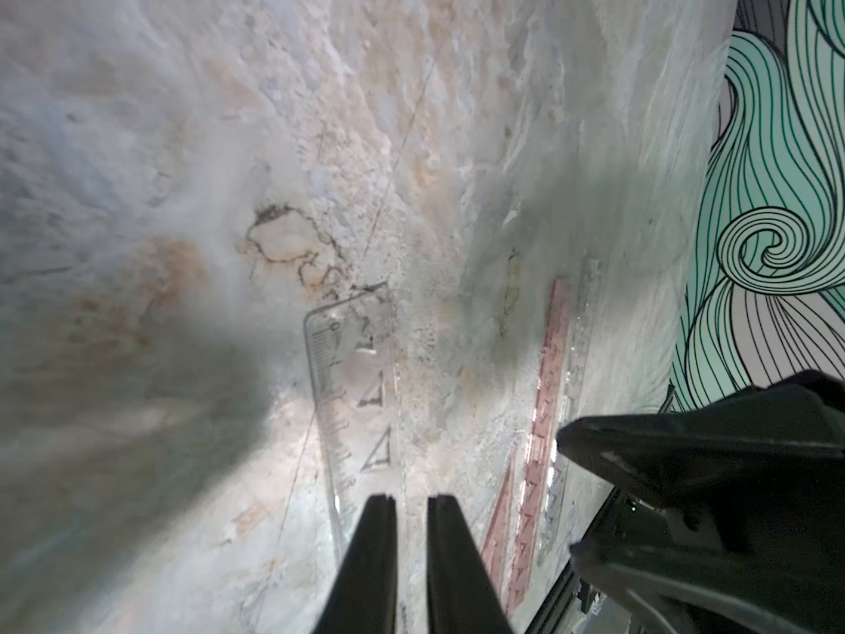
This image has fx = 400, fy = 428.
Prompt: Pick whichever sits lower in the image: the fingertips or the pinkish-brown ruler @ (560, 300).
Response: The fingertips

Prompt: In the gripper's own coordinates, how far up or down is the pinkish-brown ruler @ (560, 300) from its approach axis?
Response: Down by 1.0 in

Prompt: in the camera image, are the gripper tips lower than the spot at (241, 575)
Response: No

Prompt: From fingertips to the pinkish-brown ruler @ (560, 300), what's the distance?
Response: Approx. 6.7 in

